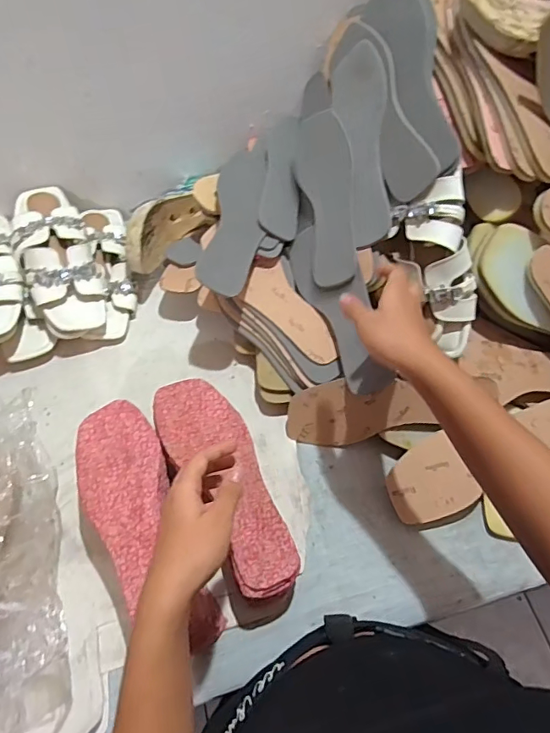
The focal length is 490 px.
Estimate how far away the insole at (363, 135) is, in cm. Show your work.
Opposite edges: (356, 44), (373, 244)
Actual size ≈ 24.3 cm
Size in pixels = sqrt((373 - 356)^2 + (244 - 44)^2) = 201 px
Depth = focal length * actual size / size in pixels = 490 * 24.3 / 201 = 59.2 cm
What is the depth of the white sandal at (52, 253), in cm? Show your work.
Opposite edges: (33, 189), (84, 336)
Actual size ≈ 21.5 cm
Size in pixels = sqrt((84 - 33)^2 + (336 - 189)^2) = 156 px
Depth = focal length * actual size / size in pixels = 490 * 21.5 / 156 = 67.5 cm
